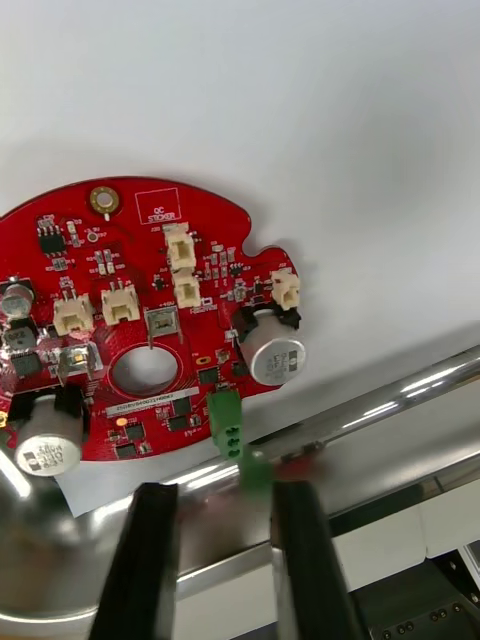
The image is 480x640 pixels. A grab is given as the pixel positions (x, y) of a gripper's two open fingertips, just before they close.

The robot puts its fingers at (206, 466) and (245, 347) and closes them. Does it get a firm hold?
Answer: No

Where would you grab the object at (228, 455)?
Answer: [[172, 421], [271, 414]]

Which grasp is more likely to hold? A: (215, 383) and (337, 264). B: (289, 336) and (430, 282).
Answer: A

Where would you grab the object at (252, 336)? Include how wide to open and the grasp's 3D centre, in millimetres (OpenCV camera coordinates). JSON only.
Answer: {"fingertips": [[196, 329], [329, 317]], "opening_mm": 37, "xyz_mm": [9, 3, 106]}

